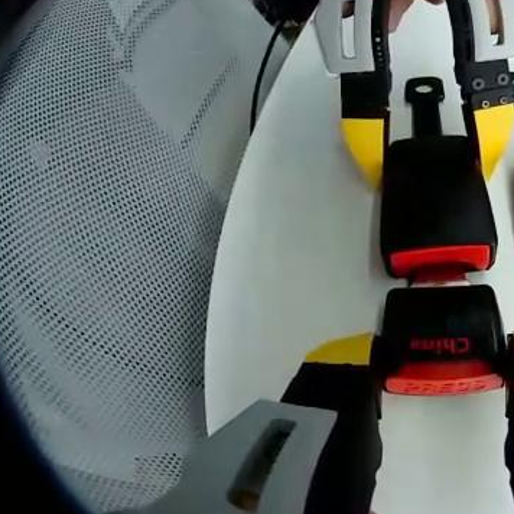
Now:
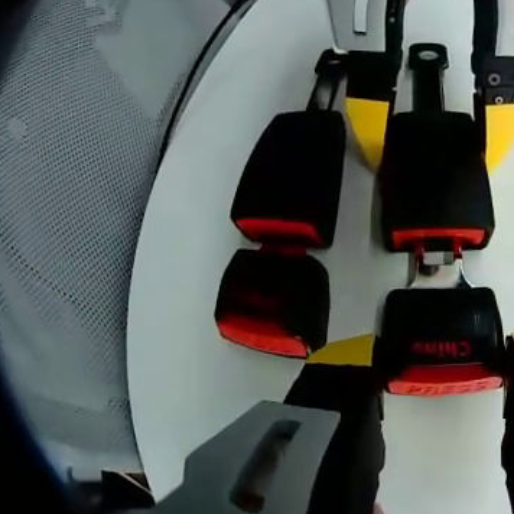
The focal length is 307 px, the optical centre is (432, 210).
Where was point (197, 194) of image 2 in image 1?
[293, 230]
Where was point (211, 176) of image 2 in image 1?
[309, 210]
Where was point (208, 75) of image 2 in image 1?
[270, 103]
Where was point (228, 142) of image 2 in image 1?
[322, 172]
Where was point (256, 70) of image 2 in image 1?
[331, 96]
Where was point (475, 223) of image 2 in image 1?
moved
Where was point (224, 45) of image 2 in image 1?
[280, 72]
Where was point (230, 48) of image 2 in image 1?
[288, 75]
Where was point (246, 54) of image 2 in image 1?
[311, 80]
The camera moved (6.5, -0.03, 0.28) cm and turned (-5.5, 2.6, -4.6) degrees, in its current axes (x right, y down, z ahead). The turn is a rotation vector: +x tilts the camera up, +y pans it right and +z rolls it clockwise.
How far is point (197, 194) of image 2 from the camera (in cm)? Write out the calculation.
Same point in image 1: (293, 230)
Lens distortion: too large to triangulate
Depth ≈ 15.4 cm
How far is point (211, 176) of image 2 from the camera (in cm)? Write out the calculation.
Same point in image 1: (309, 210)
Lens distortion: too large to triangulate
Depth ≈ 16.0 cm
